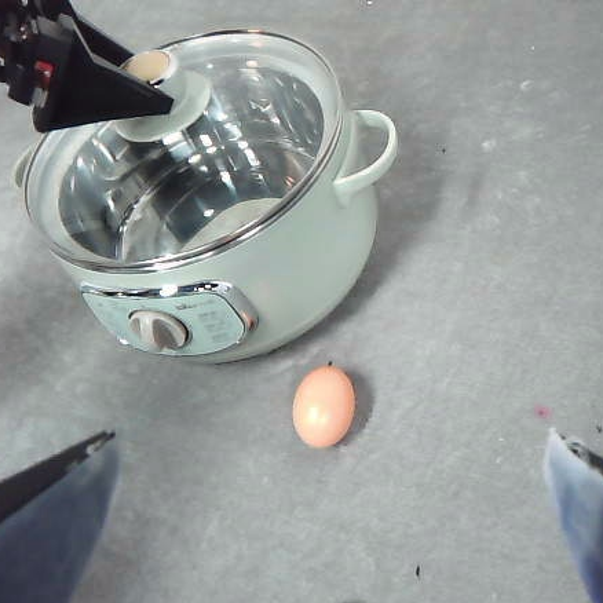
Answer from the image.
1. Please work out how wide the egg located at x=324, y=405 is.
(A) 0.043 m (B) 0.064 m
A
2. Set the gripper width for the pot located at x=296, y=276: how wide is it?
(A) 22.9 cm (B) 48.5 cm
A
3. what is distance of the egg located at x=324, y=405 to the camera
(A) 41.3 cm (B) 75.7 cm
A
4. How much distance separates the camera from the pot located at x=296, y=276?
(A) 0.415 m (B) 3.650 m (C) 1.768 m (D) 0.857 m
A
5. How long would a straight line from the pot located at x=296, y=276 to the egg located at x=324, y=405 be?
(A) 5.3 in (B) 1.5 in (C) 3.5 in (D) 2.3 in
C
